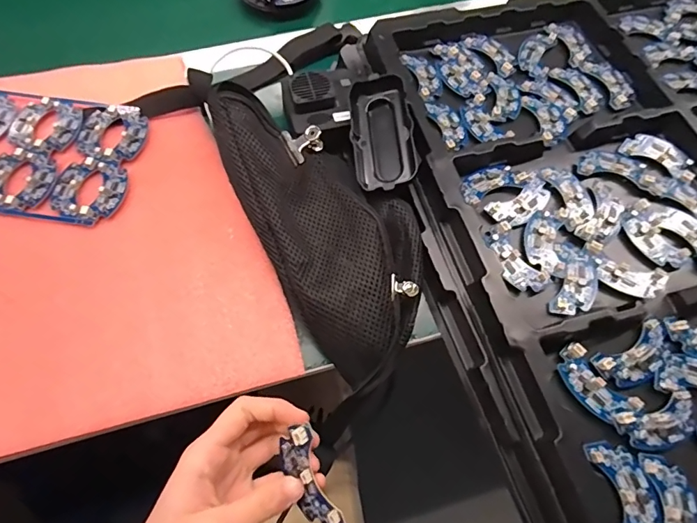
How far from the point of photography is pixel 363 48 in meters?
0.476

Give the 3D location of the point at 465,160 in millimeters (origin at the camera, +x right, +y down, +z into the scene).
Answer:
(101, -89, 401)

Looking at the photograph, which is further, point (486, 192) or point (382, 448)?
point (382, 448)

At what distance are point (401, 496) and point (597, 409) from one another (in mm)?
755

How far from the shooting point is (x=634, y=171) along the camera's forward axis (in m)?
0.427

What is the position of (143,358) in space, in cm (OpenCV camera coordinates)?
(-16.4, 7.8, 33.3)

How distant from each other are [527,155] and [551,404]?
0.748 ft

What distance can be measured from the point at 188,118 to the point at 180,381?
0.268m

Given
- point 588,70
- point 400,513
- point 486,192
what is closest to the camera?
point 486,192

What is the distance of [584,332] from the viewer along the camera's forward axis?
14.01 inches

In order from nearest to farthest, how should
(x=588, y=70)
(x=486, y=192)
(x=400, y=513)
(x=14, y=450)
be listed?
(x=14, y=450) < (x=486, y=192) < (x=588, y=70) < (x=400, y=513)

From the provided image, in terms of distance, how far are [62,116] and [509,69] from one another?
1.511ft

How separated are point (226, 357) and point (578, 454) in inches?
10.00

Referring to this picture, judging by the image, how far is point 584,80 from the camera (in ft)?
1.553

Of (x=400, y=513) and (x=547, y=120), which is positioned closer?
(x=547, y=120)

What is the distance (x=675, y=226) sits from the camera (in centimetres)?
40.4

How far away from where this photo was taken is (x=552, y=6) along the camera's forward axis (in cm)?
50.5

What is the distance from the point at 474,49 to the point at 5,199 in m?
0.488

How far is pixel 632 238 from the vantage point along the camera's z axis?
1.314ft

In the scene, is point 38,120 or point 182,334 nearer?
point 182,334

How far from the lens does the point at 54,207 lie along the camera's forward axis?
1.224ft

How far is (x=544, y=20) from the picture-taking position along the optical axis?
0.507 m

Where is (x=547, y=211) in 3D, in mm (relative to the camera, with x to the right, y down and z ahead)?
(170, -43, 400)
